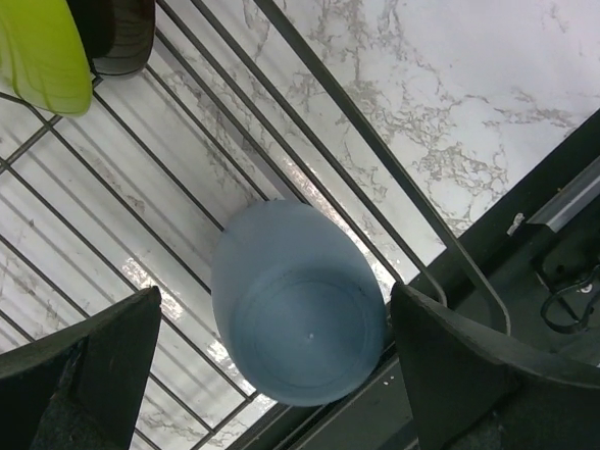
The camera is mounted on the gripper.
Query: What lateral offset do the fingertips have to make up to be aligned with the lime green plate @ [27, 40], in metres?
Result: Estimate: 0.086 m left.
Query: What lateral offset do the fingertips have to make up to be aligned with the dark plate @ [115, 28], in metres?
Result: Estimate: 0.058 m left.
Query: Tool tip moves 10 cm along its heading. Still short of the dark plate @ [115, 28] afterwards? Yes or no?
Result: no
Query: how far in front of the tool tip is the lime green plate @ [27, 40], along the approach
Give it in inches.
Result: 2.5 in forward.
